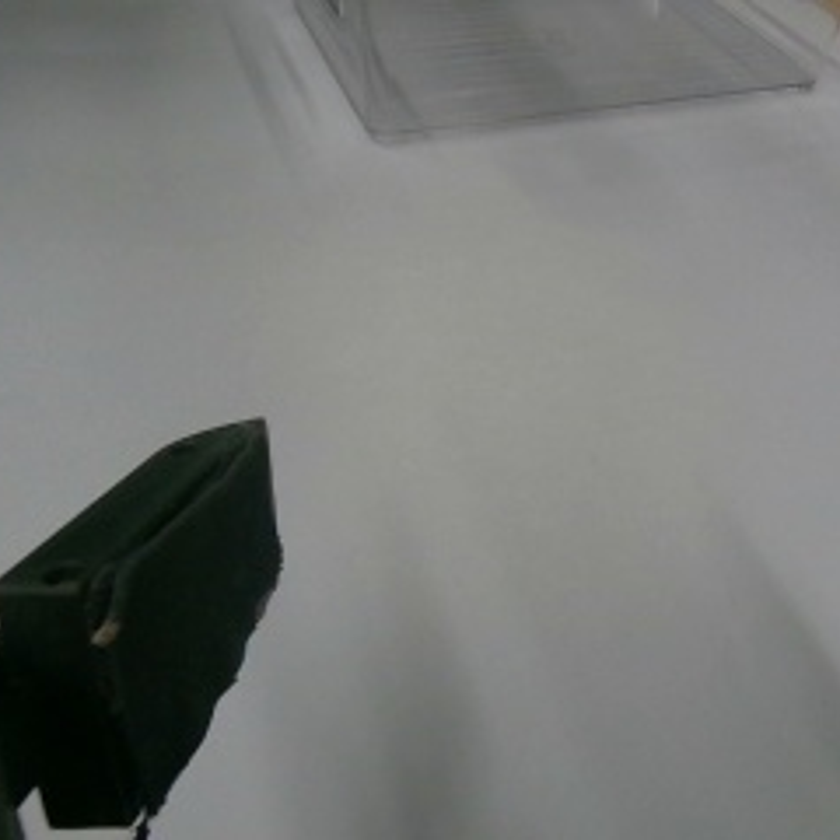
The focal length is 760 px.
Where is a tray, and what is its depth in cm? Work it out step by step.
Location: (551, 57)
Edges: (334, 71), (806, 71)
Size in pixels = 806 - 334 = 472 px
Physical size ≈ 25.4 cm
Distance = focal length * physical size / size in pixels = 760 * 25.4 / 472 = 40.9 cm
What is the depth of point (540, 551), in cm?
20.7
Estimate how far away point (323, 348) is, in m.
0.249
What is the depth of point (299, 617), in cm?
18.9
